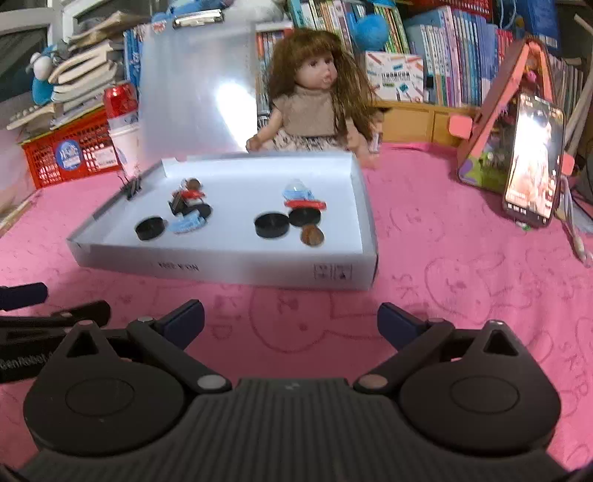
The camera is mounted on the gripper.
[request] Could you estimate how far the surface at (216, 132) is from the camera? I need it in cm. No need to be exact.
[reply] 44 centimetres
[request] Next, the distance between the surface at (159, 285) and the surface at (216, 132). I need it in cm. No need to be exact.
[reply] 32 centimetres
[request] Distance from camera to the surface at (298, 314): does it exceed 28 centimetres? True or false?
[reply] false
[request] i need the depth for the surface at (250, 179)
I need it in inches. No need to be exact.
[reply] 15 inches
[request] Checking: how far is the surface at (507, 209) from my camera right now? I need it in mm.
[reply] 264 millimetres
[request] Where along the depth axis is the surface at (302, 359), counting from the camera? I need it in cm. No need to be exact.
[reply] 16 centimetres
